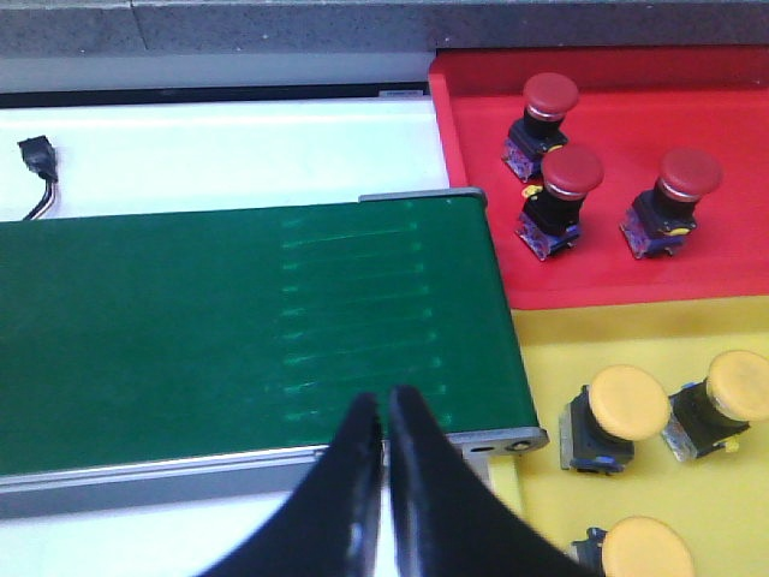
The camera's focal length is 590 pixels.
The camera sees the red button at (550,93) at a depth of 0.409 metres.
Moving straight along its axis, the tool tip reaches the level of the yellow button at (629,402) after 0.148 metres.
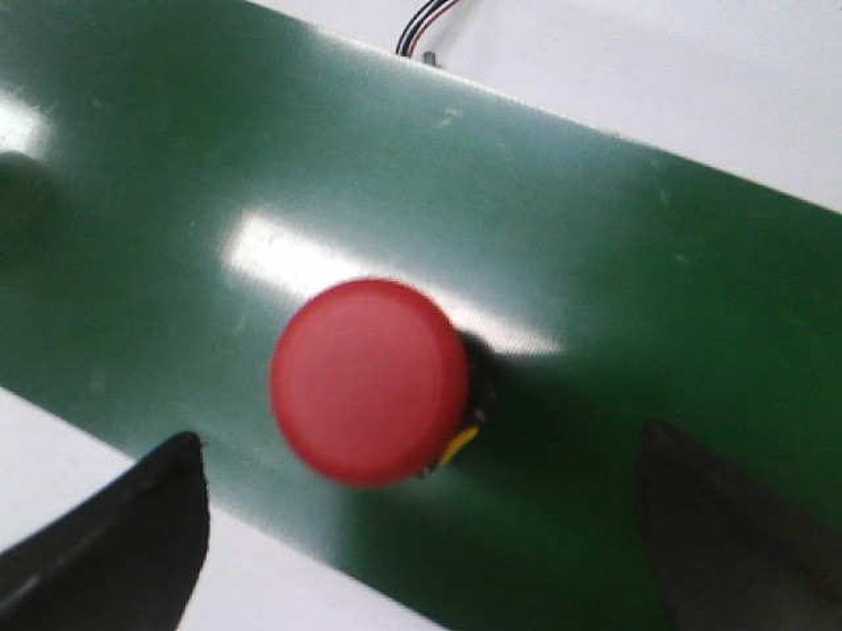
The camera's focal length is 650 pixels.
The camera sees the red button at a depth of 0.107 metres.
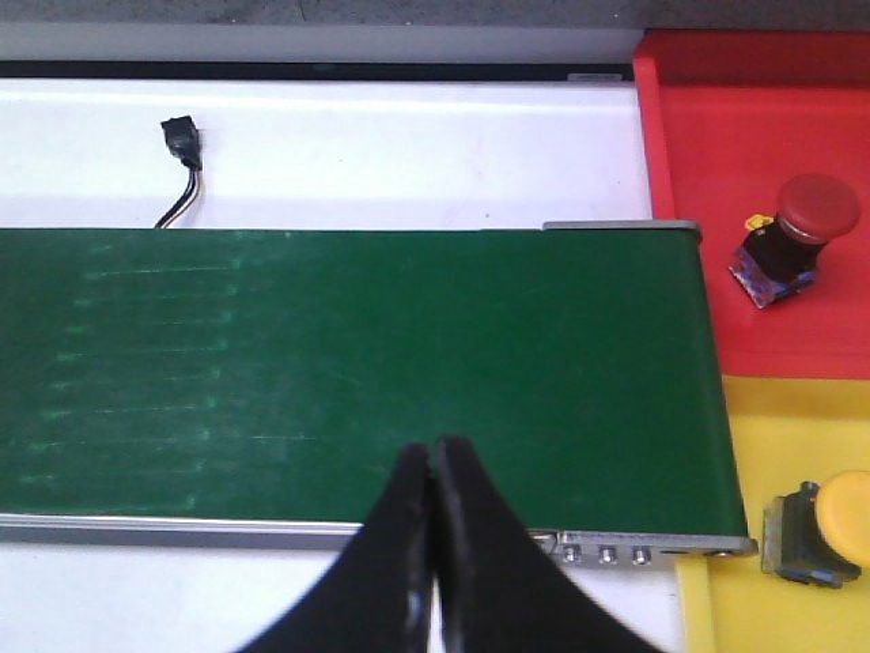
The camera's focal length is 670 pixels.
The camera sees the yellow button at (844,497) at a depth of 0.269 metres.
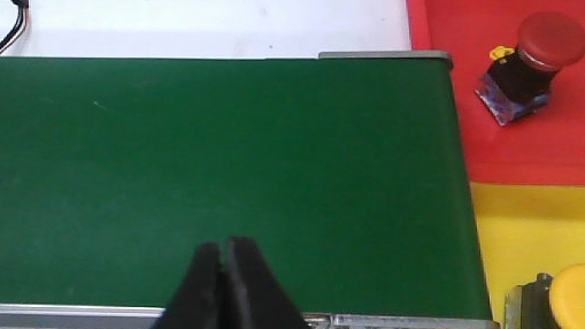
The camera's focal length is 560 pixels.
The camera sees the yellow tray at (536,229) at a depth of 0.355 metres.
